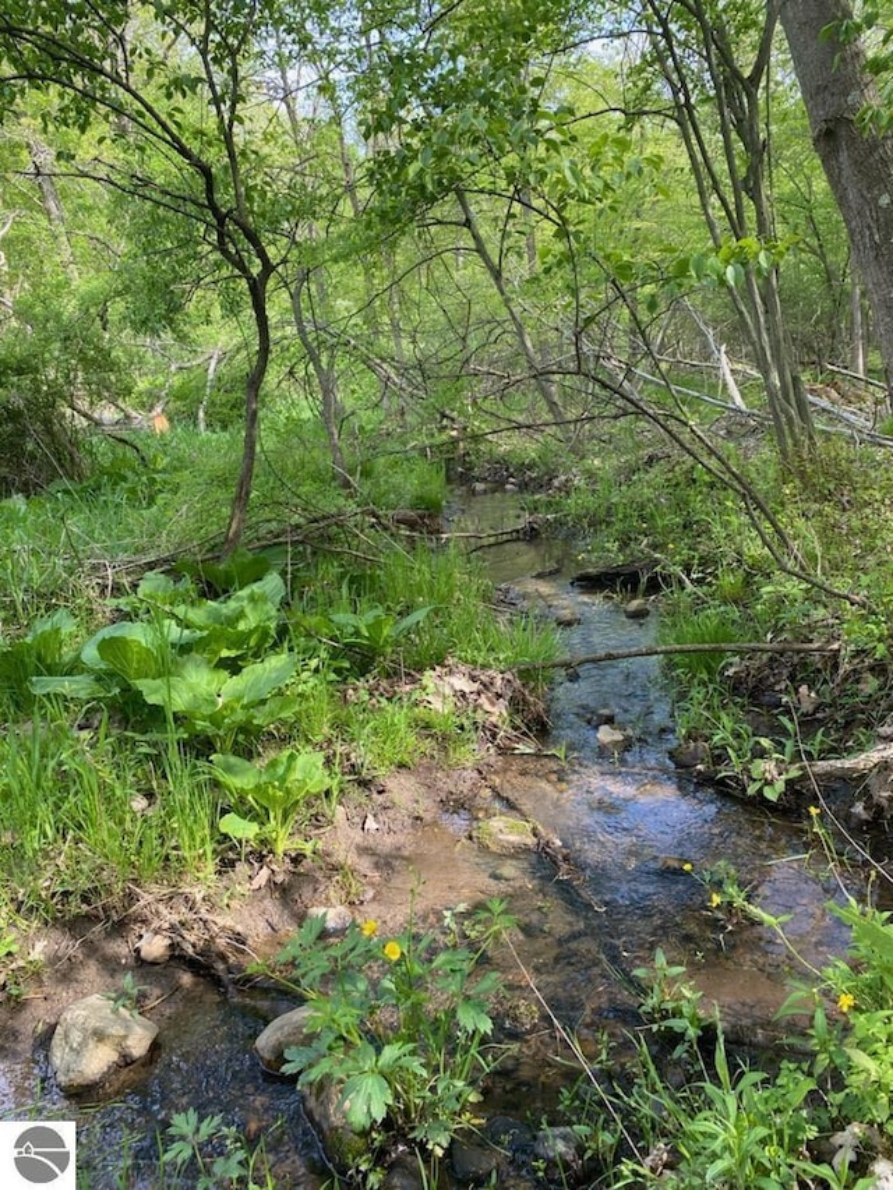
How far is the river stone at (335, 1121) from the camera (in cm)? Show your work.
Edges: (310, 1084), (353, 1168)
True size ≈ 22.2 cm
Size in the image = √((353 − 310)² + (1168 − 1084)²) = 94 px
Focal length ≈ 690 px
Depth = focal length × true size / size in the image = 690 × 22.2 / 94 = 163.0 cm
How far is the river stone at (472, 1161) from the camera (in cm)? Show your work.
Edges: (450, 1160), (500, 1160)
True size ≈ 11.4 cm
Size in the image = 500 − 450 = 50 px
Depth = focal length × true size / size in the image = 690 × 11.4 / 50 = 157.3 cm
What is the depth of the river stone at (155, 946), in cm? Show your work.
Edges: (134, 948), (172, 948)
True size ≈ 12.1 cm
Size in the image = 172 − 134 = 38 px
Depth = focal length × true size / size in the image = 690 × 12.1 / 38 = 219.7 cm
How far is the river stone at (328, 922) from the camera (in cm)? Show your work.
Edges: (308, 919), (353, 917)
True size ≈ 15.6 cm
Size in the image = √((353 − 308)² + (919 − 917)²) = 45 px
Depth = focal length × true size / size in the image = 690 × 15.6 / 45 = 239.2 cm
